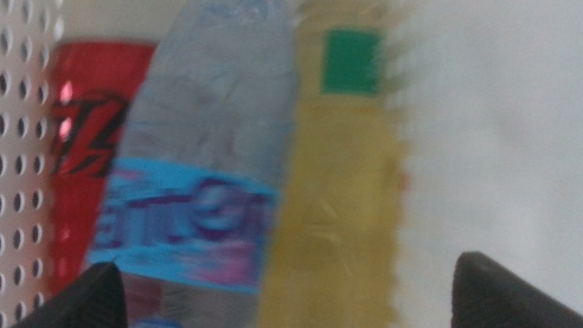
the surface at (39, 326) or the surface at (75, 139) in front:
surface at (39, 326)
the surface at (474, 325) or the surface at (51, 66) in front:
surface at (474, 325)
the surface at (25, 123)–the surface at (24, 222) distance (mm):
42
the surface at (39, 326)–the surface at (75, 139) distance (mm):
172
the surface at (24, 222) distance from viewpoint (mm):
224
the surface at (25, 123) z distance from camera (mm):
224
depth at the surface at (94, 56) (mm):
246
